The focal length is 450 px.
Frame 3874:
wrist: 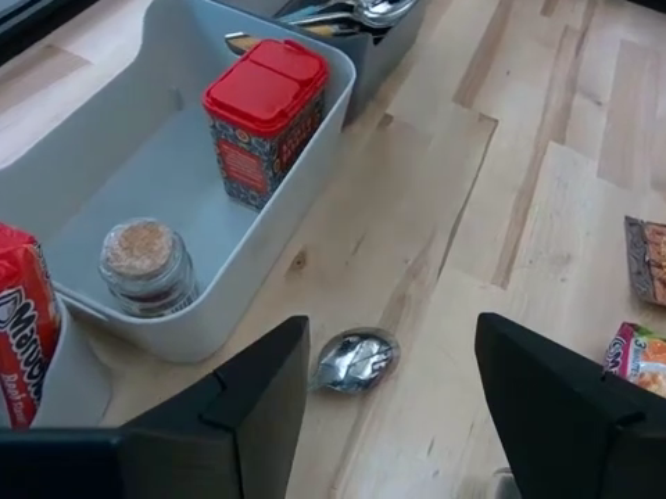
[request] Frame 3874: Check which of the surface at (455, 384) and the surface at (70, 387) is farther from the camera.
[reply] The surface at (455, 384)
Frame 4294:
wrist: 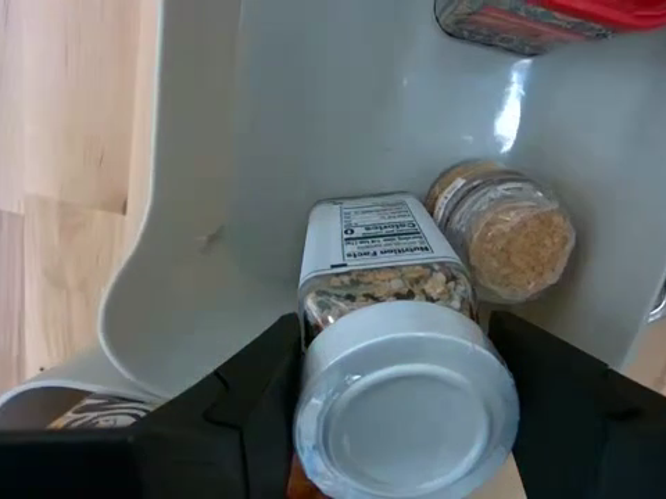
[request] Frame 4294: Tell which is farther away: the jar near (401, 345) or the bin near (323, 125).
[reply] The bin
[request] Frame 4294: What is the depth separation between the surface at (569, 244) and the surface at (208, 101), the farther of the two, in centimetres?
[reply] 4.0 centimetres
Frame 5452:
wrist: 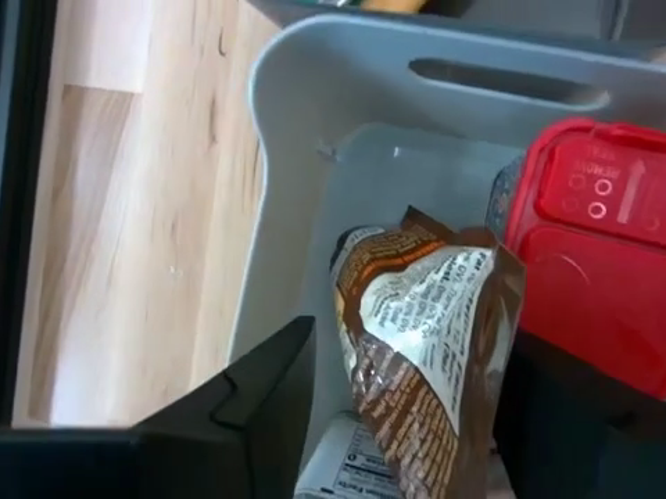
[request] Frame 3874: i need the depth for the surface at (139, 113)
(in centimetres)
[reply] 31.0 centimetres
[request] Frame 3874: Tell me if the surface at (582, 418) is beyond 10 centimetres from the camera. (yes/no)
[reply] No
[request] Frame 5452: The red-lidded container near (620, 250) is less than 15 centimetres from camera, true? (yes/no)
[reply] Yes
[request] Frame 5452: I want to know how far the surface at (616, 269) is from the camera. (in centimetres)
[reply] 10.2 centimetres
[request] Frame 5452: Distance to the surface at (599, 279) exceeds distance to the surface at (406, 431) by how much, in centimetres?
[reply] 2.9 centimetres
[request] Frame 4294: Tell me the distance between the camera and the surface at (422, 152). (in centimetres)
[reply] 17.6 centimetres
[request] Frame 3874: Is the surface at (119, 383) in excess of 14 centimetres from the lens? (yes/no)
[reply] Yes
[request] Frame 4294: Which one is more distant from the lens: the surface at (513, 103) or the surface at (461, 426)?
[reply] The surface at (513, 103)
